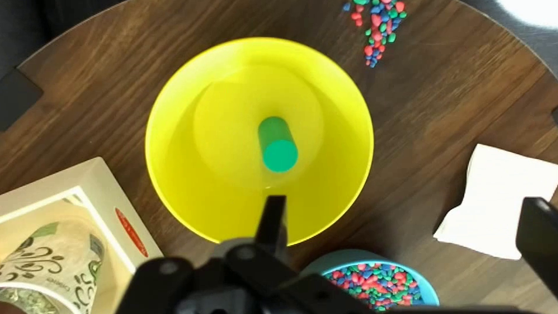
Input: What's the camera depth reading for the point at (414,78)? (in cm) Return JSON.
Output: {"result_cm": 40}
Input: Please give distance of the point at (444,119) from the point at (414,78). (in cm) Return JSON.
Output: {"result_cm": 6}
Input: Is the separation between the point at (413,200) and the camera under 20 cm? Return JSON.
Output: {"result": false}
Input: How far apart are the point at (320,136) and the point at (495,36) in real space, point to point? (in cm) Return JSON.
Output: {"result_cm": 19}
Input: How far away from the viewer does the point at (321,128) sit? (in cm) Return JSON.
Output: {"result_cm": 40}
